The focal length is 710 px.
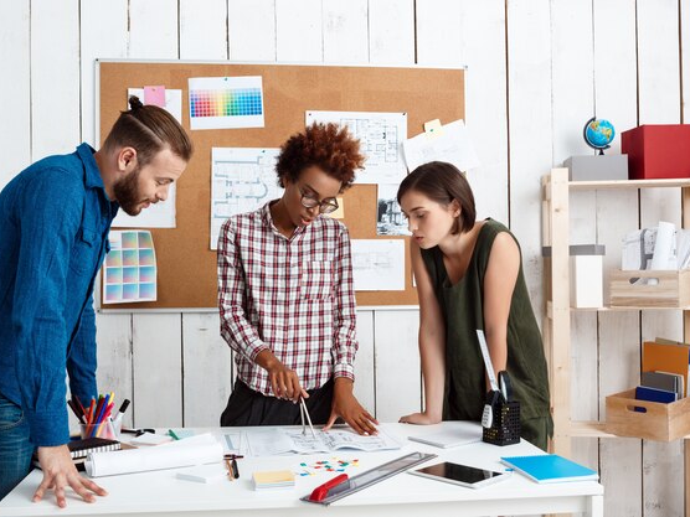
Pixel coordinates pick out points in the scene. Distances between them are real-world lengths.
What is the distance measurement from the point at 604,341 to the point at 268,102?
5.85 feet

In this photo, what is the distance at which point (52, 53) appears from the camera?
112 inches

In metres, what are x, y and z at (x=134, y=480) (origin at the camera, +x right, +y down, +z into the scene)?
(-0.43, 0.45, 1.43)

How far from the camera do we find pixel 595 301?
284 centimetres

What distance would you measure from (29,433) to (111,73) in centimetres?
182

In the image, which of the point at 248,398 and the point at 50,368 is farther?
the point at 248,398

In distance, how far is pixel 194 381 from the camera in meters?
2.92

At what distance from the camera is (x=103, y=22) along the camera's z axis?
9.40ft

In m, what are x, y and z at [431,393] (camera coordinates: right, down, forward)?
(0.25, 0.39, 2.06)

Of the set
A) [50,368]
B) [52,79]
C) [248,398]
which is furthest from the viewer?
[52,79]

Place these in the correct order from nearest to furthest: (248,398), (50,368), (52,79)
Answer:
(50,368) → (248,398) → (52,79)

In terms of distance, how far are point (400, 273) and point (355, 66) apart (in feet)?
2.93

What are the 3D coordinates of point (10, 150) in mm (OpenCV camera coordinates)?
(-1355, -437, 2837)

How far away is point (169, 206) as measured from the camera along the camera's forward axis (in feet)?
9.44

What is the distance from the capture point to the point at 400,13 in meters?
3.03

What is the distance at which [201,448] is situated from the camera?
1542mm

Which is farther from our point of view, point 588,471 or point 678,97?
point 678,97

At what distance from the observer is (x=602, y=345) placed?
10.2 feet

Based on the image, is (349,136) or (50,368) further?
(349,136)

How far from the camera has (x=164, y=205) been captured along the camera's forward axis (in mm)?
2874

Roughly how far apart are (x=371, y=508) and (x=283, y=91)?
78.6 inches

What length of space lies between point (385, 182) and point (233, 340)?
1.16 metres

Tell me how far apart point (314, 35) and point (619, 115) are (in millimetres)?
1385
